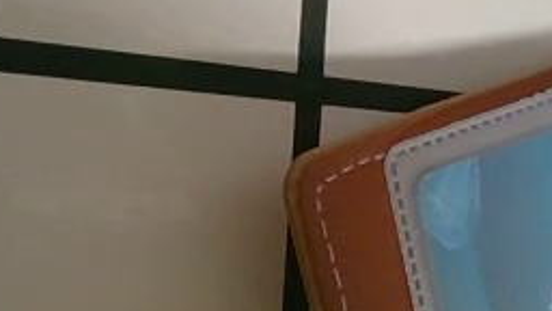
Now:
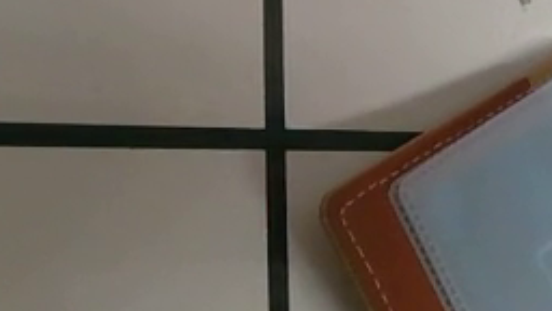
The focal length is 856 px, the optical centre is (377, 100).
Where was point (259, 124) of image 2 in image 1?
[290, 63]
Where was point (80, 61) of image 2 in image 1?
out of view
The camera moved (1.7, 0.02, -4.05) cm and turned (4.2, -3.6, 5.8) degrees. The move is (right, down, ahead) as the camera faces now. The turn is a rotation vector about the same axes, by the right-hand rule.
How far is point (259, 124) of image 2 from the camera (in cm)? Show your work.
Match in image 1: (290, 63)
Lens distortion: small
Without the rotation = (290, 63) rotated by (-4.2, 3.6, -5.8) degrees = (344, 132)
Disparity in x = 344 − 259 = 85 px
Pixels from centre = 344 − 377 = -33 px
Depth = (focal length × move right − pixels from centre × move ahead) ÷ disparity = (856 × 1.7 − (-33) × (-4.05)) ÷ 85 = (1455.2 − 133.65) ÷ 85 = 1321.55 ÷ 85 = 15.5 cm
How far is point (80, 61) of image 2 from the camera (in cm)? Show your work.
Match in image 1: out of view, so can't triangulate
Depth ≈ 14.5 cm
